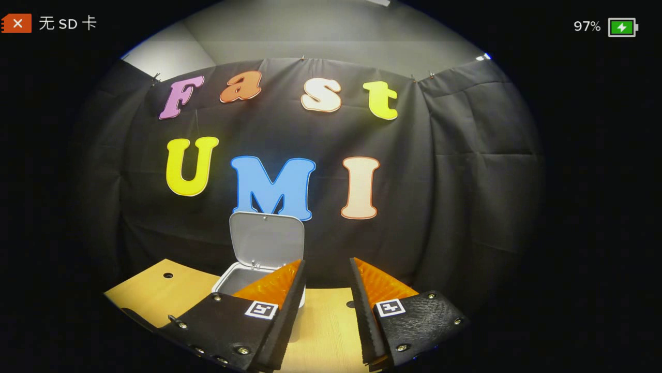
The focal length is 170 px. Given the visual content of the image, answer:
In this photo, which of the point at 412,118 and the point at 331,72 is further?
the point at 412,118

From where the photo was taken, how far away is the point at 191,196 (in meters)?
0.539

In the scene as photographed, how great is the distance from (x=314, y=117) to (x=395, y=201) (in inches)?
22.03

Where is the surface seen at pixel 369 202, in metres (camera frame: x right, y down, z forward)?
(0.172, 0.058, 0.705)

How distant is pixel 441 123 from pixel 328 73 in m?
0.651

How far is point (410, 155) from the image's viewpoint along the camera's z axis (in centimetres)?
71.3

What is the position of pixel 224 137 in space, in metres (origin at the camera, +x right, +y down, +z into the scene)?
(-0.441, -0.253, 0.562)

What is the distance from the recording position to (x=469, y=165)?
20.03 inches

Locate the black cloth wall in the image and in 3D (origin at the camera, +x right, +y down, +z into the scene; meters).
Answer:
(465, 181), at (0.581, -0.043, 0.527)

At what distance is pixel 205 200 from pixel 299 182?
1.420 ft

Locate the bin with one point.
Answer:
(243,277)

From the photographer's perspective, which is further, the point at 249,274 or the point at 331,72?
the point at 331,72

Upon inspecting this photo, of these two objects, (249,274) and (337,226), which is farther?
(337,226)

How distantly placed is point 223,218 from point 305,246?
1.254ft

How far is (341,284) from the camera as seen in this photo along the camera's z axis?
703 millimetres

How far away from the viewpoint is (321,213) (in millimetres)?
674

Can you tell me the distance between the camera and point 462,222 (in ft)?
1.700

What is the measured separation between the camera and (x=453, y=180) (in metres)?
0.588

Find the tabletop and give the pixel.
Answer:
[155, 290]

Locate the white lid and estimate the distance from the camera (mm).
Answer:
(266, 241), 373 mm

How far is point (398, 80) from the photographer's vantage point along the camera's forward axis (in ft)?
2.382
